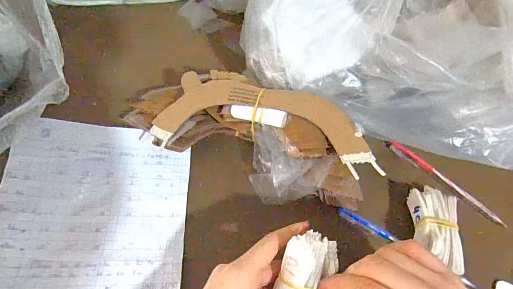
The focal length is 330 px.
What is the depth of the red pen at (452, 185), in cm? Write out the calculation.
Edges: (387, 141), (507, 227)
True size parallel to the image plane ≈ 16.1 cm
Apparent size = √((507 − 387)² + (227 − 141)²) = 148 px
Depth = focal length × true size / apparent size = 330 × 16.1 / 148 = 35.9 cm
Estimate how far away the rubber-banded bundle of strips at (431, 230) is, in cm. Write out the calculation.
Edges: (410, 189), (462, 275)
True size parallel to the image plane ≈ 9.7 cm
Apparent size = √((462 − 410)² + (275 − 189)²) = 100 px
Depth = focal length × true size / apparent size = 330 × 9.7 / 100 = 32.0 cm
